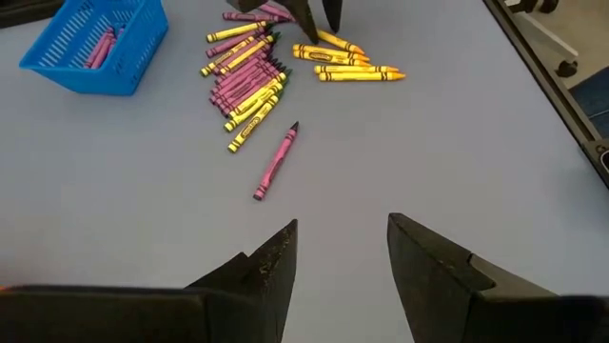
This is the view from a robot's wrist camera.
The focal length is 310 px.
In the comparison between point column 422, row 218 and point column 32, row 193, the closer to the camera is point column 422, row 218.
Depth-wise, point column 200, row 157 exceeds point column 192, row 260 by 47 mm.
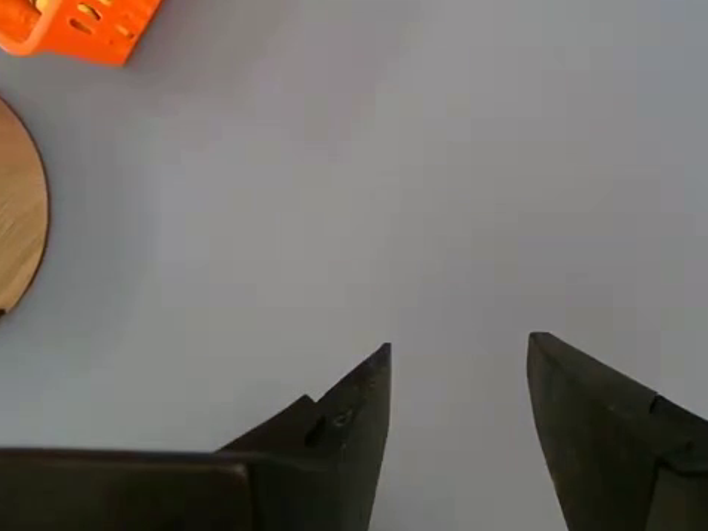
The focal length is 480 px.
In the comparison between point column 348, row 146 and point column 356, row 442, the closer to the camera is point column 356, row 442.
